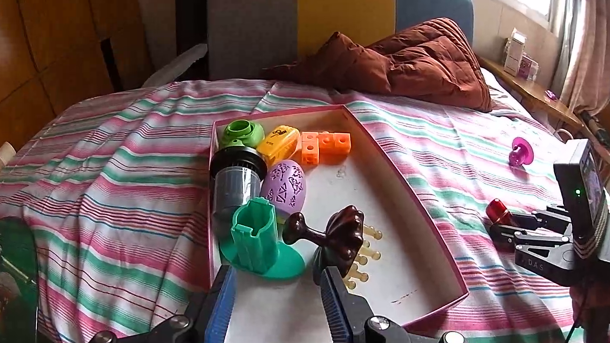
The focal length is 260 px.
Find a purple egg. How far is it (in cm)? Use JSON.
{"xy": [284, 189], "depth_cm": 23.8}
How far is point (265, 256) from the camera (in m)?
0.19
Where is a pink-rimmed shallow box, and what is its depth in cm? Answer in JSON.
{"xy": [410, 201], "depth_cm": 22.8}
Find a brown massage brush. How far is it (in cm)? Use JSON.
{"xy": [343, 234], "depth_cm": 16.9}
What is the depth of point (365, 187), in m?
0.27
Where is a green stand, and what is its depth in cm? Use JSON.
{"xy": [256, 245], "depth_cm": 17.9}
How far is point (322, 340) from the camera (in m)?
0.17
